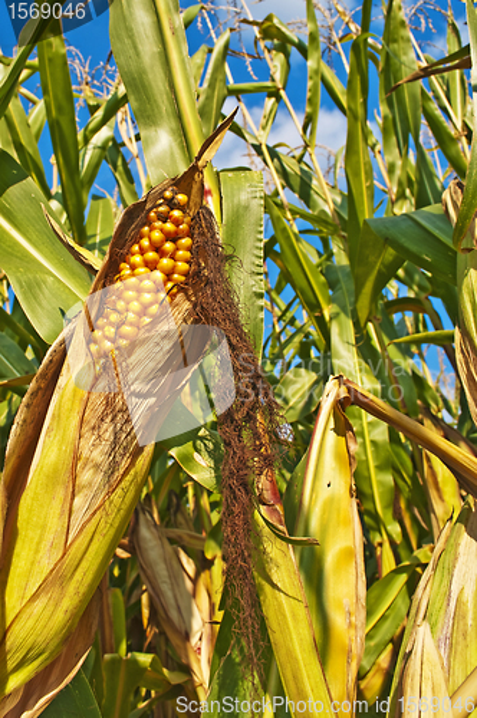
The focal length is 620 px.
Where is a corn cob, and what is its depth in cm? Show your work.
Location: (147, 274)
Endpoints: (99, 358), (187, 197)
Size in pixels = √((187 − 99)² + (358 − 197)²) = 183 px
True size ≈ 8.5 cm
Distance = focal length × true size ÷ size in pixels = 620 × 8.5 ÷ 183 = 28.8 cm
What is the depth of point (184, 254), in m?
0.29
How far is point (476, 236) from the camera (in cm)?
38.9
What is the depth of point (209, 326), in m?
0.30
